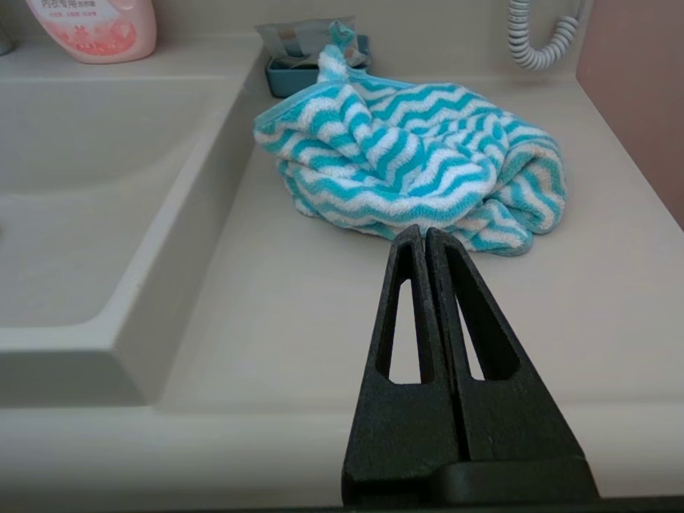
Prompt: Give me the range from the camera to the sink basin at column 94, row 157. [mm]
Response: 473

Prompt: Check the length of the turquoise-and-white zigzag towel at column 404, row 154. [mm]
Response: 235

